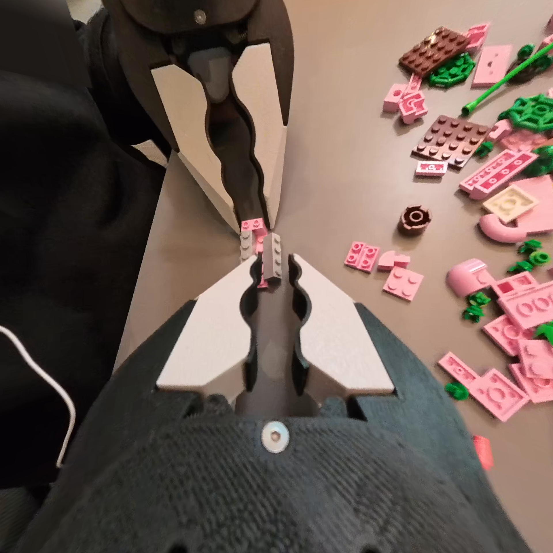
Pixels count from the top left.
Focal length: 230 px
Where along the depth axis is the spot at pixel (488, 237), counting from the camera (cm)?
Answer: 13.0 centimetres
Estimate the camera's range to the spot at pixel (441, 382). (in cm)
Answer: 11.7 centimetres
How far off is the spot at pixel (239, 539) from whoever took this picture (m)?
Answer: 0.038 metres
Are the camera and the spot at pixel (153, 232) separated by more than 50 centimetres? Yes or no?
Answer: no
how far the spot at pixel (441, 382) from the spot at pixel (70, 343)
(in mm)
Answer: 236 millimetres
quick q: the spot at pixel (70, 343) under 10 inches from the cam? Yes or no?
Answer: yes
